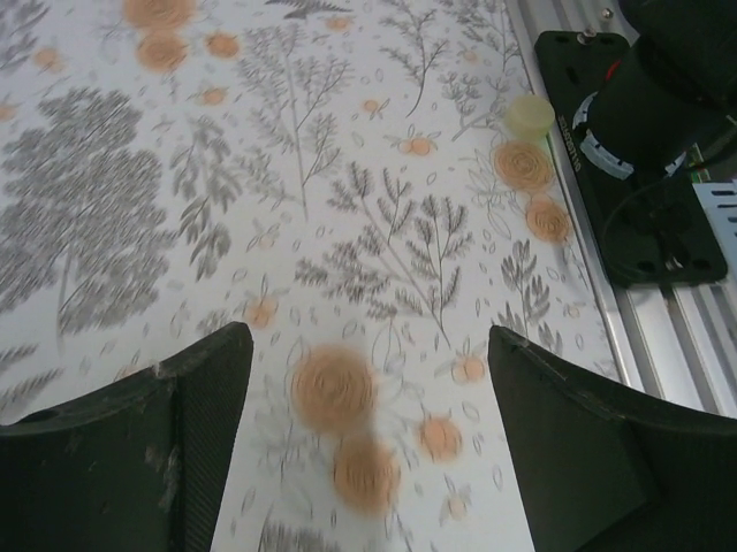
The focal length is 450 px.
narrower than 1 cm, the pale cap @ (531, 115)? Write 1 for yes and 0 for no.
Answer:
0
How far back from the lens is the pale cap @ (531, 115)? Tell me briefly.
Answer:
Seen from the camera, the pale cap @ (531, 115) lies at a depth of 28.5 cm.
